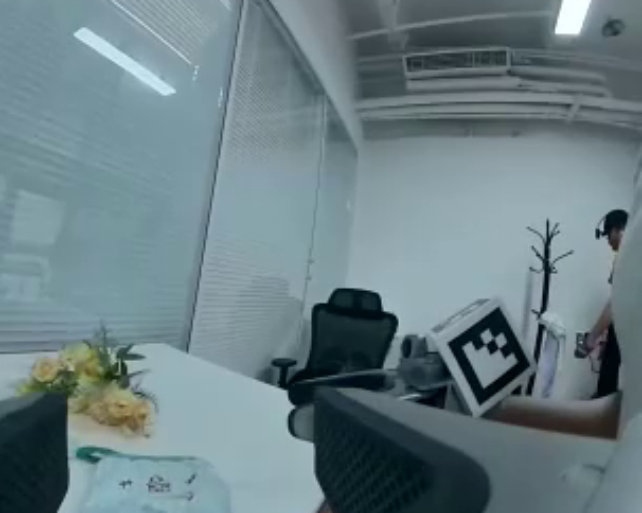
Operator: Which is farther away in this picture, point (348, 210) or point (482, 346)?
Robot: Point (348, 210)
Operator: Which is farther away in this picture, point (195, 189) or point (123, 217)?
Robot: Point (195, 189)
Operator: Which is farther away in this picture, point (306, 157) or point (388, 270)?
Robot: Point (388, 270)
Operator: depth of point (452, 30)
Roughly is fine.
Robot: Approx. 8 feet
